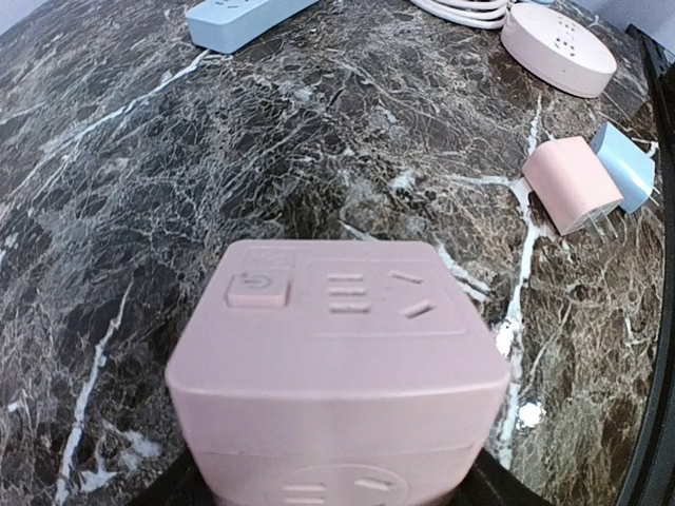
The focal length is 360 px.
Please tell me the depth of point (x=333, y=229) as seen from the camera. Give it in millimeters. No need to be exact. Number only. 157
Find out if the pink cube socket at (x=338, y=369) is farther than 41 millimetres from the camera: Yes.
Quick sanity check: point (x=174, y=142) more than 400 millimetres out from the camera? No.
